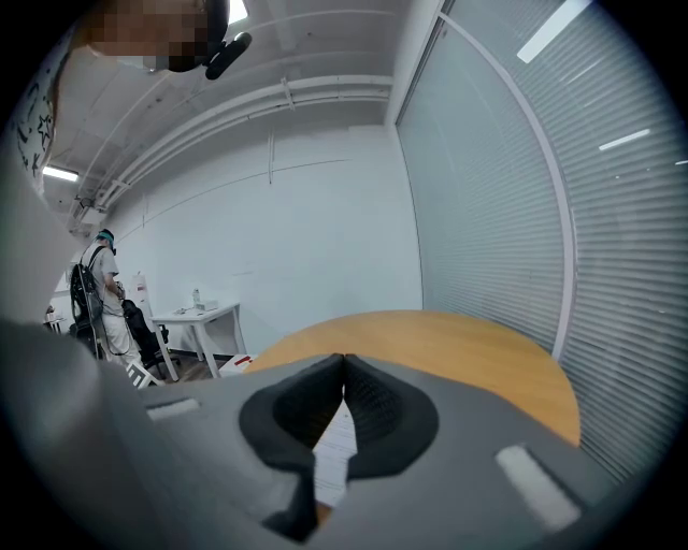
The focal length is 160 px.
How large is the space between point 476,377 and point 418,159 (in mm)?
1463

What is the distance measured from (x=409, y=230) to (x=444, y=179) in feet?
2.606

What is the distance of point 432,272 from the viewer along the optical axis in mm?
1183

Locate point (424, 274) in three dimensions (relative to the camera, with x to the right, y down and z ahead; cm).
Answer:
(69.0, 0.1, 132.5)

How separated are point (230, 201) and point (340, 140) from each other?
4.894ft

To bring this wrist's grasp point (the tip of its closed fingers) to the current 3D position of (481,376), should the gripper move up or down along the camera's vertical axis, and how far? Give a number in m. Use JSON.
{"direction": "down", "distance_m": 0.210}

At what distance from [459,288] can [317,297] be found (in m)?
1.288

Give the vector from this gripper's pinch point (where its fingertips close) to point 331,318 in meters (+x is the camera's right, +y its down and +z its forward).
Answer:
(-0.134, 0.421, 1.587)

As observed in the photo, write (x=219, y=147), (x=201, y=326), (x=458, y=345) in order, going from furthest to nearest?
1. (x=219, y=147)
2. (x=201, y=326)
3. (x=458, y=345)

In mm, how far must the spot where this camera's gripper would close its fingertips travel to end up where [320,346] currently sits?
562

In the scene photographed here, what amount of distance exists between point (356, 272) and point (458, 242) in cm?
101.4

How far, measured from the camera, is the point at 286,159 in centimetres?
159.2

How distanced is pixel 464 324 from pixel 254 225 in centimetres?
199.8

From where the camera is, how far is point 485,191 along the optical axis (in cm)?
57.3

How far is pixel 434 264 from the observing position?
3.743 ft

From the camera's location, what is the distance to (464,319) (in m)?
0.649

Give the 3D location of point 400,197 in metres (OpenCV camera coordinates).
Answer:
(0.612, -0.852, 1.630)

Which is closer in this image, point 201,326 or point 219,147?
point 201,326

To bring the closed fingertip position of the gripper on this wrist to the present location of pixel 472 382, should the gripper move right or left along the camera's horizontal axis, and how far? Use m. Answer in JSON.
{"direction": "right", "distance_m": 0.321}

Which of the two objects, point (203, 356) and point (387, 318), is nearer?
point (387, 318)

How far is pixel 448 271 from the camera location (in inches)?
38.43

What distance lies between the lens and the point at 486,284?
0.657 m

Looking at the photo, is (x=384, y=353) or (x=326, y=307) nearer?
(x=384, y=353)

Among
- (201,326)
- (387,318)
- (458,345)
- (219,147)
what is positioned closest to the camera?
(458,345)

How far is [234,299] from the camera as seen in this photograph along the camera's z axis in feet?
5.460

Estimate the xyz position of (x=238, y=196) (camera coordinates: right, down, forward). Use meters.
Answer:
(-1.258, -0.926, 1.597)

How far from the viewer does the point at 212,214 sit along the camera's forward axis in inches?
62.99
